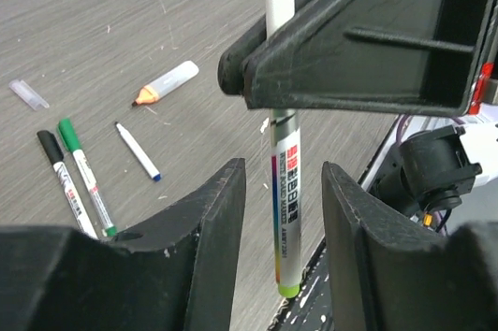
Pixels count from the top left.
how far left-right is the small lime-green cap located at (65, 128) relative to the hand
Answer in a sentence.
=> The left/right displacement of the small lime-green cap located at (65, 128) relative to the tool tip is 23.8 cm to the left.
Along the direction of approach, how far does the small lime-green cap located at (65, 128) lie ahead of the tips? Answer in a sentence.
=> Along where the gripper points, the separation between its tips and the small lime-green cap located at (65, 128) is 16.5 cm.
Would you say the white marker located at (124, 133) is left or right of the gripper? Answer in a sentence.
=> Compared with the jaws, the white marker located at (124, 133) is off to the left.
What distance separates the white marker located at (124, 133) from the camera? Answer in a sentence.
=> The distance between the lens and the white marker located at (124, 133) is 42.1 cm.
